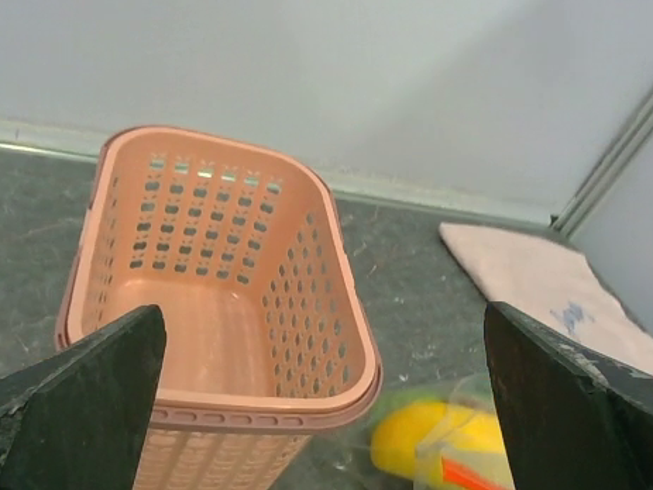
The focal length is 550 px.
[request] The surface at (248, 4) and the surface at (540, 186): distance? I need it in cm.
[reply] around 64.6 centimetres
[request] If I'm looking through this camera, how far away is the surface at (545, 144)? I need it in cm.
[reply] around 96.5 centimetres
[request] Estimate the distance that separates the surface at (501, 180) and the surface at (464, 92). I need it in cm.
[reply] around 21.9 centimetres
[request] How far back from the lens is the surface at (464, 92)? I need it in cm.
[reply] around 84.8 centimetres
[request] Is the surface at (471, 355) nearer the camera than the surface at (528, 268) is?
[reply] yes
